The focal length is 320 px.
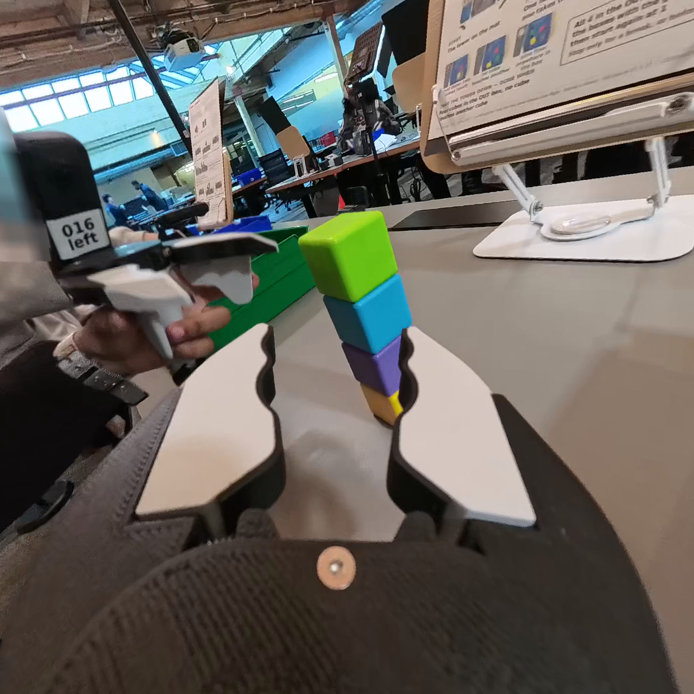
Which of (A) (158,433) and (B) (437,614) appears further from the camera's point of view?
(A) (158,433)

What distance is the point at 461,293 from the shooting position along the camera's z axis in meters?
0.408

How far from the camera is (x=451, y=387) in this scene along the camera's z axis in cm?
9.6

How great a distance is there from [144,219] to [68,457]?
18.754 ft

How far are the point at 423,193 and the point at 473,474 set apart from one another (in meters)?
3.836

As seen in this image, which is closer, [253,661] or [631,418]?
[253,661]

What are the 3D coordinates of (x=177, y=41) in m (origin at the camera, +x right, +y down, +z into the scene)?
(-2.538, -4.556, 4.690)

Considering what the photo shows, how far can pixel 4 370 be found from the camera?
0.884 feet

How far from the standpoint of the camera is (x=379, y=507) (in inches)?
8.77

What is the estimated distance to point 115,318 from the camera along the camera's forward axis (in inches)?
8.80

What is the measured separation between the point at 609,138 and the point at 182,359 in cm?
42.6

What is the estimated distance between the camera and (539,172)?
1868 millimetres

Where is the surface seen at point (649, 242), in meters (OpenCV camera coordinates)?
(0.326, -0.113, 0.356)

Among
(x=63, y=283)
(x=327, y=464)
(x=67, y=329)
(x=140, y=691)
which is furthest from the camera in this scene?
(x=67, y=329)

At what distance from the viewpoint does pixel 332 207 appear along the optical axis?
3249mm

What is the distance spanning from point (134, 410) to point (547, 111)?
616mm

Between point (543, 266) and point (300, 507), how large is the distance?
38.2 cm

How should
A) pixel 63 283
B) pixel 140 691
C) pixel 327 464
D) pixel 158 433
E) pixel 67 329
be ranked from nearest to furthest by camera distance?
pixel 140 691 → pixel 158 433 → pixel 63 283 → pixel 327 464 → pixel 67 329

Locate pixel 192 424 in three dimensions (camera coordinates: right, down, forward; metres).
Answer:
(-0.039, 0.019, 0.079)

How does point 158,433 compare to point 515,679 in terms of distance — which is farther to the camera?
point 158,433

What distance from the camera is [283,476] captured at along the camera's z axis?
7.7 cm

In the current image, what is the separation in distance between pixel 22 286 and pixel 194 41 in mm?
6410

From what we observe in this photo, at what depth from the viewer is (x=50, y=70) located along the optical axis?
4279 mm
